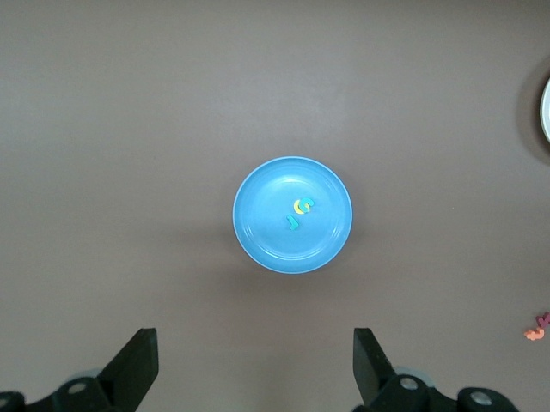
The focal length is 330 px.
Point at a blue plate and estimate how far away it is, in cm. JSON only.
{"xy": [293, 214], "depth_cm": 57.0}
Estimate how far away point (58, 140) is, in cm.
55.9
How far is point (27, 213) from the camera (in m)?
0.578
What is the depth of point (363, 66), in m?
0.536
